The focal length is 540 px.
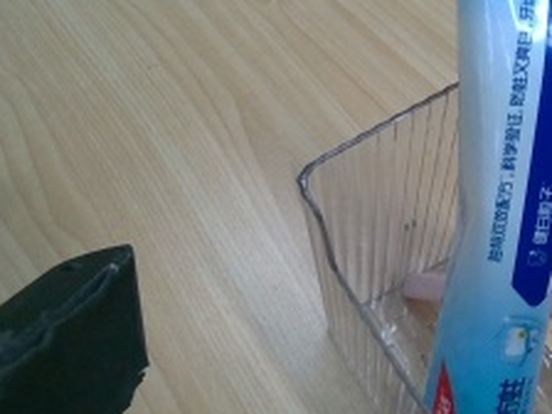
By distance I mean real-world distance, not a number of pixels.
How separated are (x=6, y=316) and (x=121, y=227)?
0.21 meters

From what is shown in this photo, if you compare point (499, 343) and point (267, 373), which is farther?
point (267, 373)

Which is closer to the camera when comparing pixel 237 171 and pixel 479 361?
pixel 479 361

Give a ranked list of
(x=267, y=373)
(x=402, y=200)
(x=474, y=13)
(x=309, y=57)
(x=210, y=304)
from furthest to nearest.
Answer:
1. (x=309, y=57)
2. (x=210, y=304)
3. (x=267, y=373)
4. (x=402, y=200)
5. (x=474, y=13)

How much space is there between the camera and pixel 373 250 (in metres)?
0.20

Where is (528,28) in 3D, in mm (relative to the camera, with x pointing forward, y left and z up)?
(126, -62, 44)

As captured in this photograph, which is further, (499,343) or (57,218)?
(57,218)

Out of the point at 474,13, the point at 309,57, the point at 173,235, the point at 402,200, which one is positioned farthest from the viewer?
the point at 309,57

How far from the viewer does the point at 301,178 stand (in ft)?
0.48

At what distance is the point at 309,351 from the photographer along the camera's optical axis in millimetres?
227

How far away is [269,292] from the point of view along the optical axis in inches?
9.69

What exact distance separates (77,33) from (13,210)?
0.14 m

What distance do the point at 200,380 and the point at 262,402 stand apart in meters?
0.03

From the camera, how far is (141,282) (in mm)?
257

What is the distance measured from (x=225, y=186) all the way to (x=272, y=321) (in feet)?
0.26

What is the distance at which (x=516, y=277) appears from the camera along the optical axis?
0.14m

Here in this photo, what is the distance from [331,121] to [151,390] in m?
0.17

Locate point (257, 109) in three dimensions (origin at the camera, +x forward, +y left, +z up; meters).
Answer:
(0.312, 0.009, 0.055)

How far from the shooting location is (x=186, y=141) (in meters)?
0.30

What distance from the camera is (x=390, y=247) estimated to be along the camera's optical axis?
208 millimetres

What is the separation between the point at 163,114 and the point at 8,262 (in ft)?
0.36

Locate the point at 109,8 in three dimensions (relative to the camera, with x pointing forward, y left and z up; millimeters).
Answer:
(378, 107, 130)

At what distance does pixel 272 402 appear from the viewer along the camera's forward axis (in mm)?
218
